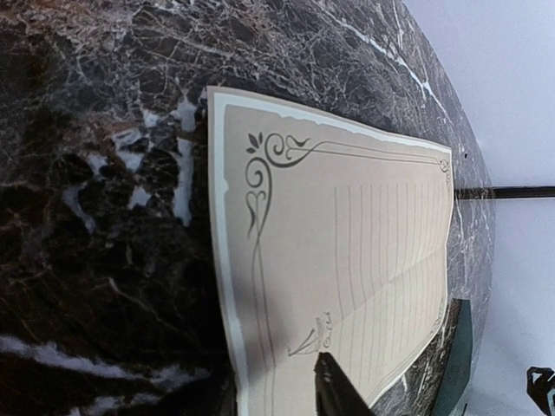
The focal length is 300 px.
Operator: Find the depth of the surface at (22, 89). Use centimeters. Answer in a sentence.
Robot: I'd say 5.3 cm.
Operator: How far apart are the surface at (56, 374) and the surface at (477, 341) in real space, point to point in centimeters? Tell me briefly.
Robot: Around 85.3 cm.
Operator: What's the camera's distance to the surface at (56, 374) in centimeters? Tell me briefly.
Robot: Looks like 5.7 cm.
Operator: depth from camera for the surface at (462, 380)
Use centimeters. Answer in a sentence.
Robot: Its depth is about 28.7 cm.
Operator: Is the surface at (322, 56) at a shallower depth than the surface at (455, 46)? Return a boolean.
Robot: true
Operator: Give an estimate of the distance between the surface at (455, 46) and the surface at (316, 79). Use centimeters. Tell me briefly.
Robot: Estimated: 33.3 cm.
